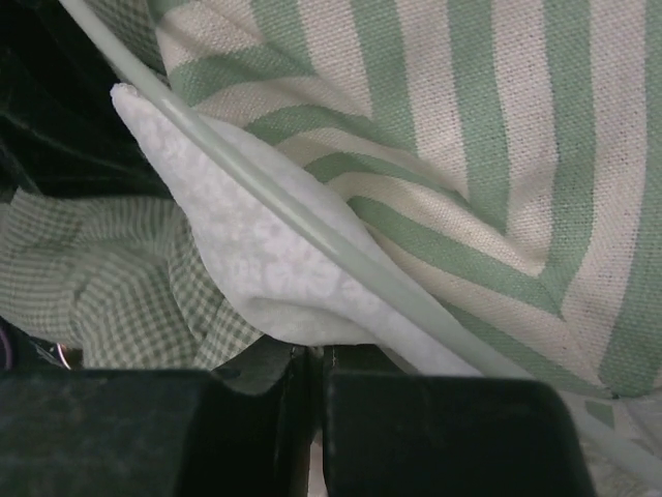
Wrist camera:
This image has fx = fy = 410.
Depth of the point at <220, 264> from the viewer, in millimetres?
about 102 mm
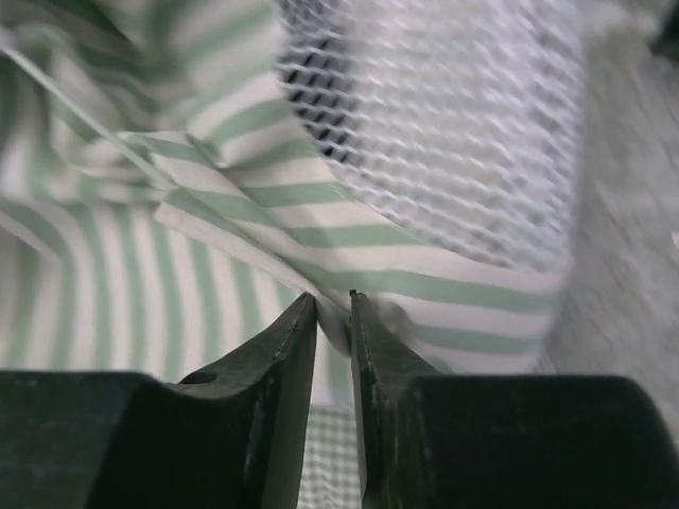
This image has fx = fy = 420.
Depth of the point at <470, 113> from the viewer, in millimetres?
about 144 mm
